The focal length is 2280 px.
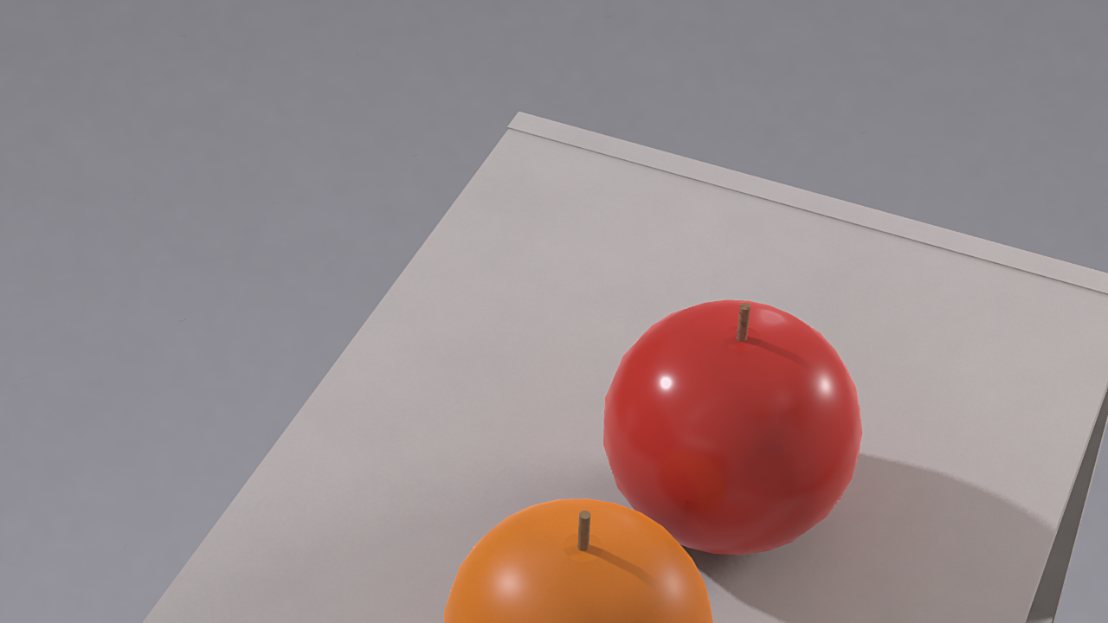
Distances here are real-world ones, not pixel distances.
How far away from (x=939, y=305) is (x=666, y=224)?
0.274ft

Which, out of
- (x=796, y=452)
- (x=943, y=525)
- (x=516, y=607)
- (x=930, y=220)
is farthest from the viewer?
(x=930, y=220)

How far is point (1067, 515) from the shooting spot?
27.85 inches

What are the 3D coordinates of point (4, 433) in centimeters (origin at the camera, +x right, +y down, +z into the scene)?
(-54.6, 12.2, 226.2)

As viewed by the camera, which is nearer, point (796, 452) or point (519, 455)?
point (796, 452)

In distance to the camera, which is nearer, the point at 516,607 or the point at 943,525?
the point at 516,607

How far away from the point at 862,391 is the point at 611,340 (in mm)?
70

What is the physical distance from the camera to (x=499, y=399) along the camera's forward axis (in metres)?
0.610

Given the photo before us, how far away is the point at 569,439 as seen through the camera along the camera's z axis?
0.599 metres

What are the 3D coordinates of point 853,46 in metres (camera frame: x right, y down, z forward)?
(0.371, -0.328, 2.815)

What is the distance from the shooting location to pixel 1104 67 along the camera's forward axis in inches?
110.06

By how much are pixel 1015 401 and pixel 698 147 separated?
2.046 meters

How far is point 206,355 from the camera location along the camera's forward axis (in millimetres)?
2357

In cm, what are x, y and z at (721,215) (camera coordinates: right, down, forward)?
(4.9, -2.9, 67.2)

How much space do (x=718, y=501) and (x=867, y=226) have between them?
6.31 inches

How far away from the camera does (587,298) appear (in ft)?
2.107

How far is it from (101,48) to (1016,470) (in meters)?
2.300

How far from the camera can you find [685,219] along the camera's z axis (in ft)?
2.199

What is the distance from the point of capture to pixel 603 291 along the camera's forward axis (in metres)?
0.645

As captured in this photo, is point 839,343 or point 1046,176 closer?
point 839,343

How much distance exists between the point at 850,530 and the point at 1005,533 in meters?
0.039

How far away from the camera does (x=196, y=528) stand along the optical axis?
2.174 meters

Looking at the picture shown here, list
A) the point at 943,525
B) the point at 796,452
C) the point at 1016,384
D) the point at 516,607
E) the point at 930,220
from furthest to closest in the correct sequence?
the point at 930,220, the point at 1016,384, the point at 943,525, the point at 796,452, the point at 516,607
